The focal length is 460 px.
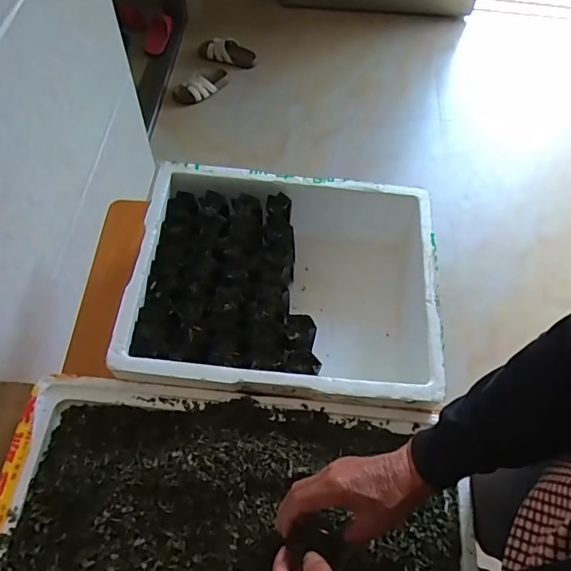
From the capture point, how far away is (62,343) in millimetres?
1030

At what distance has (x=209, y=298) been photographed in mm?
691

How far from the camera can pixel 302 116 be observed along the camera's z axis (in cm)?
177.1

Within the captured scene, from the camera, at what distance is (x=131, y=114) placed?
4.148 feet

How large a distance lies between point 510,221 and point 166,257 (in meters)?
1.322

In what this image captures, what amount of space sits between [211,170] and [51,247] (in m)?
0.413

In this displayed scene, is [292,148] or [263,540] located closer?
[263,540]

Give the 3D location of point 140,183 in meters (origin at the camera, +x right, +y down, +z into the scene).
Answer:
(-0.407, -0.288, 1.306)

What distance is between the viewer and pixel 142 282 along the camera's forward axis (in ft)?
2.227

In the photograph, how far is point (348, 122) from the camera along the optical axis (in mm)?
1778

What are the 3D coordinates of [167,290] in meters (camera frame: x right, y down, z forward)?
(-0.175, 0.008, 0.688)

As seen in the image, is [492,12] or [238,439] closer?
[238,439]

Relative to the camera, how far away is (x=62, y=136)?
3.060ft

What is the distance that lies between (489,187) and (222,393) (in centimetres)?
137.5

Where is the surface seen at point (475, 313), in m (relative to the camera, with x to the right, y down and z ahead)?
(0.575, 0.084, 1.402)

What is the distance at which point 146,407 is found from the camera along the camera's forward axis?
649 millimetres

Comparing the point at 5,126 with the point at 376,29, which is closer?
the point at 5,126

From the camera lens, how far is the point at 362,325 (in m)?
0.814

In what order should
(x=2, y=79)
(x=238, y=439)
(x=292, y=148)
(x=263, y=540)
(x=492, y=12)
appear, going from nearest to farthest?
(x=263, y=540) < (x=238, y=439) < (x=2, y=79) < (x=292, y=148) < (x=492, y=12)

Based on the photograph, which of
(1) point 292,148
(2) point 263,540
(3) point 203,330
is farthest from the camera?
(1) point 292,148

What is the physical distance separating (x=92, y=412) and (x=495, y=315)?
1.187 metres

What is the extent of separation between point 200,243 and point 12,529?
445 millimetres

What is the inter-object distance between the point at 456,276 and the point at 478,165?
46.6 cm
